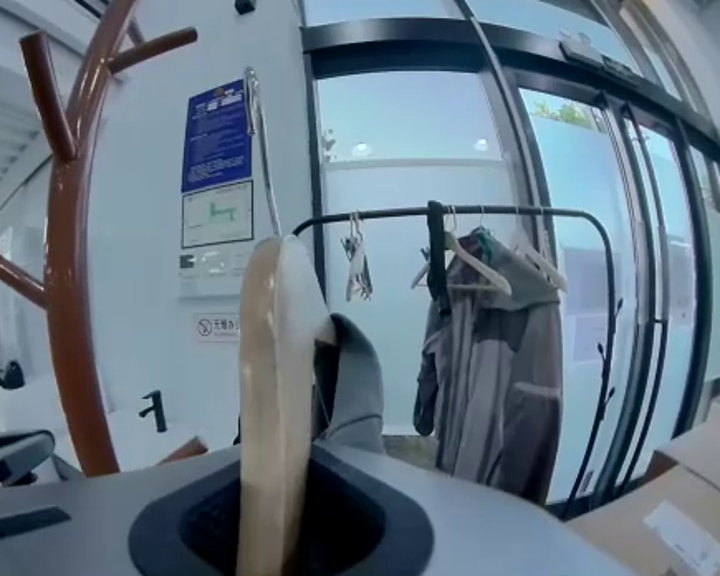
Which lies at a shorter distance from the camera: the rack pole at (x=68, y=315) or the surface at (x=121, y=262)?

The rack pole at (x=68, y=315).

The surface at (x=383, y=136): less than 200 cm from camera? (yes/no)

yes

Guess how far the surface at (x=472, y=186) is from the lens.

About 111.3 cm.

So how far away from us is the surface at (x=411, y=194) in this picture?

111.2 cm.

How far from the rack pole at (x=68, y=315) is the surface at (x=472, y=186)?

That's roughly 132.6 cm.

